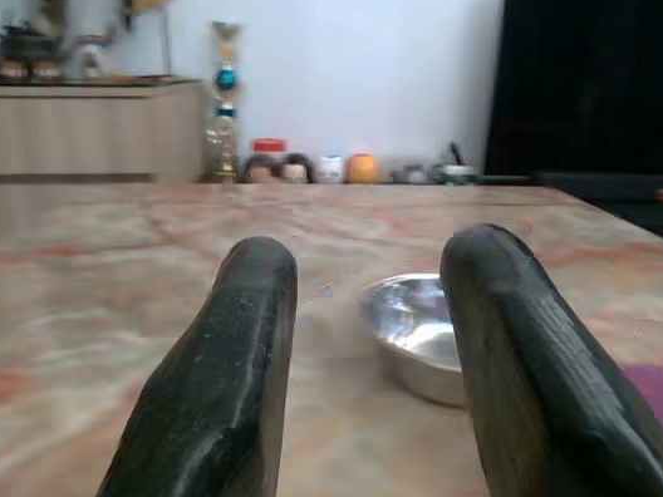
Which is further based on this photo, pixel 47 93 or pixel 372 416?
pixel 47 93

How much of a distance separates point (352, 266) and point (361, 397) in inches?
9.44

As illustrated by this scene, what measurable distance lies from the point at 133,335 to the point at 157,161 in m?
0.684

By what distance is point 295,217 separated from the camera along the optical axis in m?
0.772

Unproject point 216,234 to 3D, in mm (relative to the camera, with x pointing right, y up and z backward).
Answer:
(-154, 20, -691)

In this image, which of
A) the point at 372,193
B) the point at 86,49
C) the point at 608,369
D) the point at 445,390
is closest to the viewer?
the point at 608,369

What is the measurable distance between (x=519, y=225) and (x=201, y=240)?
463mm

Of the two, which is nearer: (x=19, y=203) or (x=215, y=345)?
(x=215, y=345)

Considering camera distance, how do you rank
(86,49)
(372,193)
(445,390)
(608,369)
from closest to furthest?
1. (608,369)
2. (445,390)
3. (372,193)
4. (86,49)

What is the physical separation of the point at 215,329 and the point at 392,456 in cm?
26.5

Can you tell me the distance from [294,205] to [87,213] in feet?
1.056

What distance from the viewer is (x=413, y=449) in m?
0.309

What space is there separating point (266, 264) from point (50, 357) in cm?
38.3

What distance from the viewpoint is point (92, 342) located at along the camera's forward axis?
42.4cm

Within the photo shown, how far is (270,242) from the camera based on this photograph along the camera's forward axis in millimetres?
104

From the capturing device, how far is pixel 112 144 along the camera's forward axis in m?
1.011

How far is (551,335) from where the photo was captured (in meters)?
0.066

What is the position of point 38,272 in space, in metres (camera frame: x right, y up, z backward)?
(-0.320, -0.027, -0.559)

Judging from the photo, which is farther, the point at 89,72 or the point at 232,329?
the point at 89,72

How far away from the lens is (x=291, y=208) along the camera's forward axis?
819 mm

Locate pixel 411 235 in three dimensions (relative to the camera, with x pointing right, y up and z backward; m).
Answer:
(0.110, 0.018, -0.697)

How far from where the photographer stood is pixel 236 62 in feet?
5.003

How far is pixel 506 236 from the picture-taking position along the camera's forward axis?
98mm
